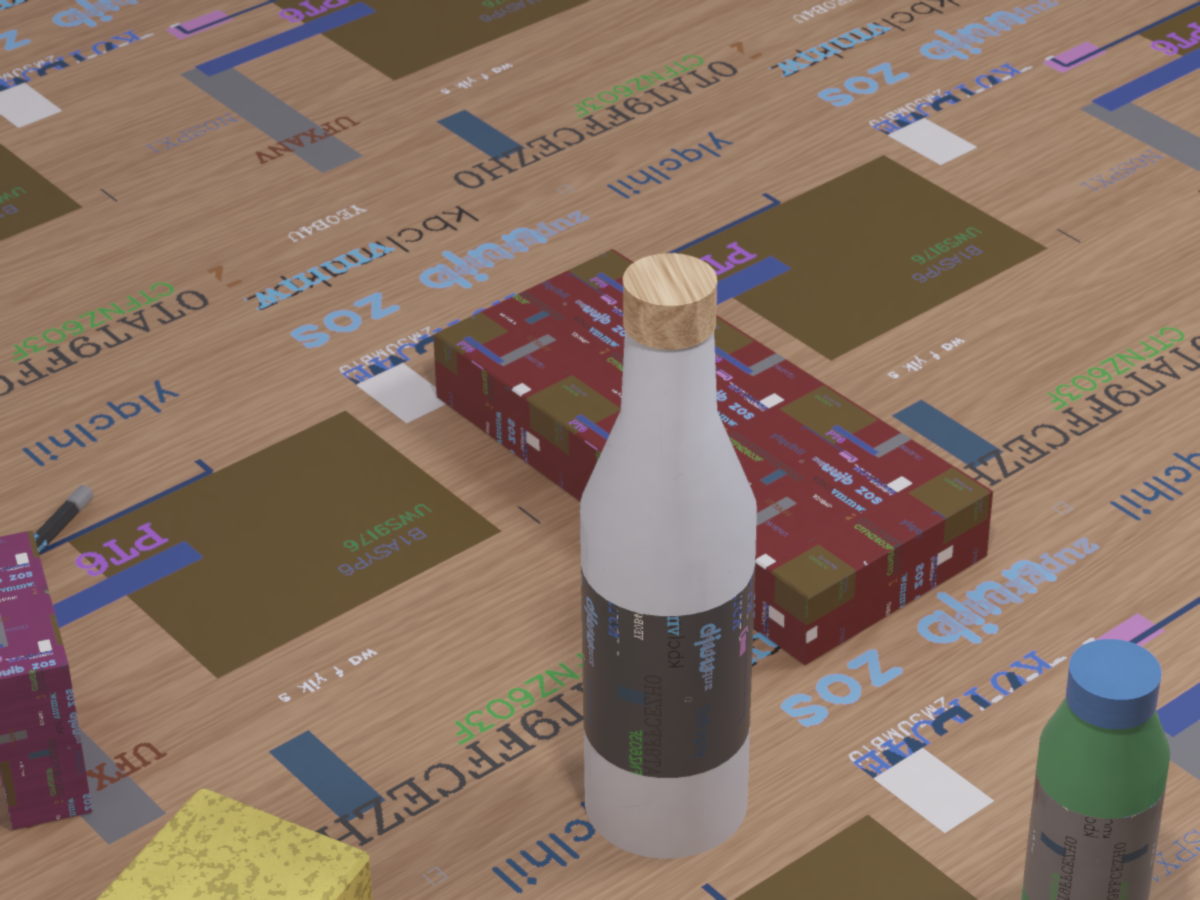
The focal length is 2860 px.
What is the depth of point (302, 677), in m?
1.111
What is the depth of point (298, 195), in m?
1.389
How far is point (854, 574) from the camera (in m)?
1.105
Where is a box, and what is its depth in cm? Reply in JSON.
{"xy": [789, 434], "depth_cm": 117.4}
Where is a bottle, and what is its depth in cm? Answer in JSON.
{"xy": [1099, 780], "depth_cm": 94.1}
